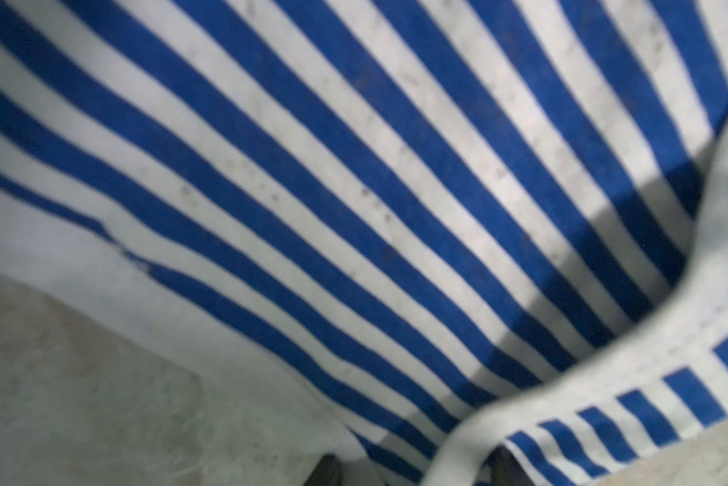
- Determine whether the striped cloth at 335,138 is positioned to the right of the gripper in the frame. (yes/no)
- no
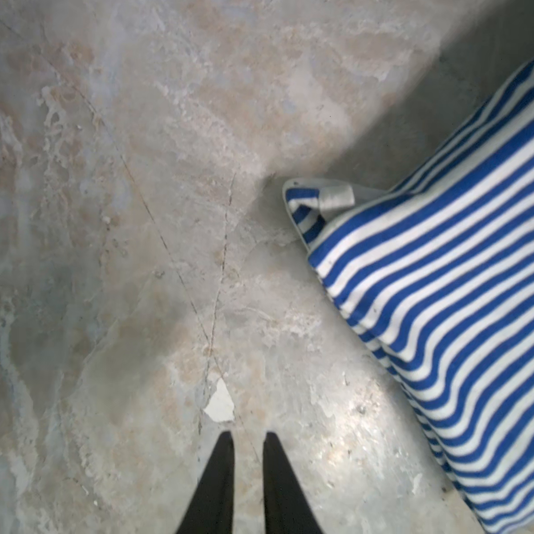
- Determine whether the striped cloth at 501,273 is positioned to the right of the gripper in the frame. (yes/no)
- yes
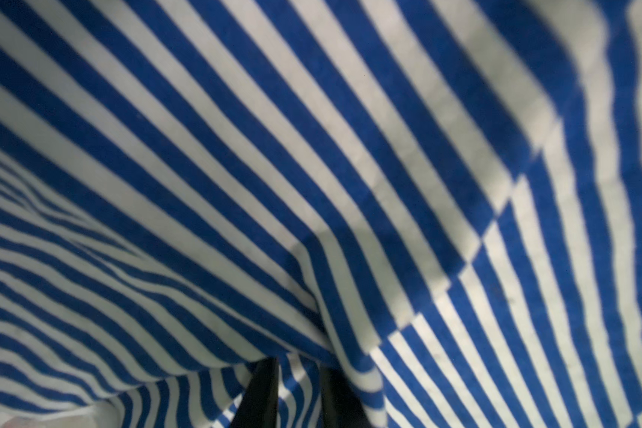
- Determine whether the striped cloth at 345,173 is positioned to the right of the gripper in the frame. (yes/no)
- yes
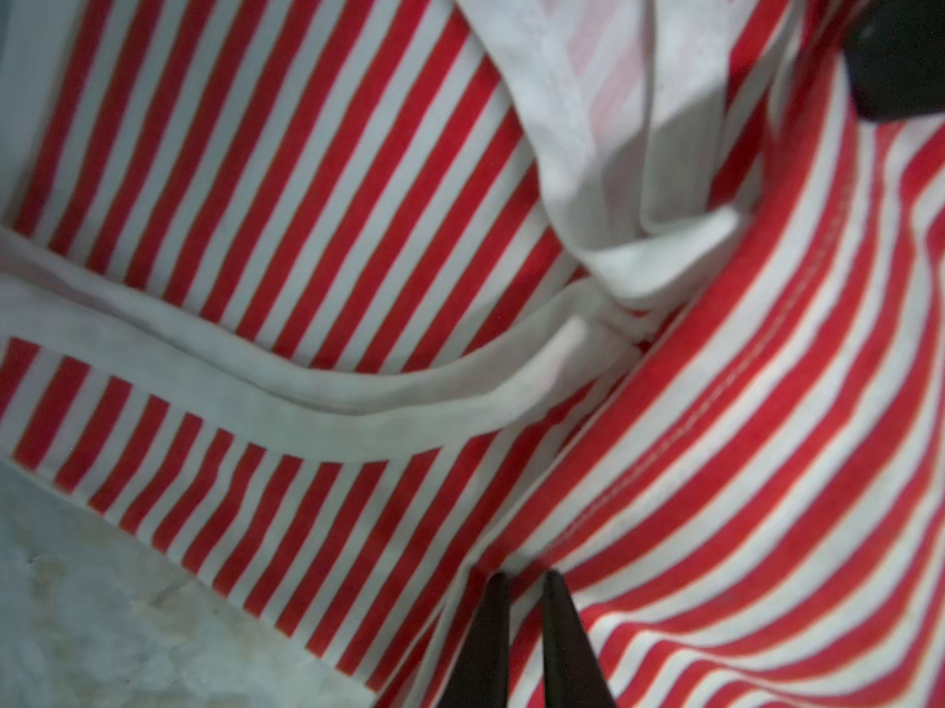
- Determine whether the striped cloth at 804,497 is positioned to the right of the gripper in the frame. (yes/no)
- yes
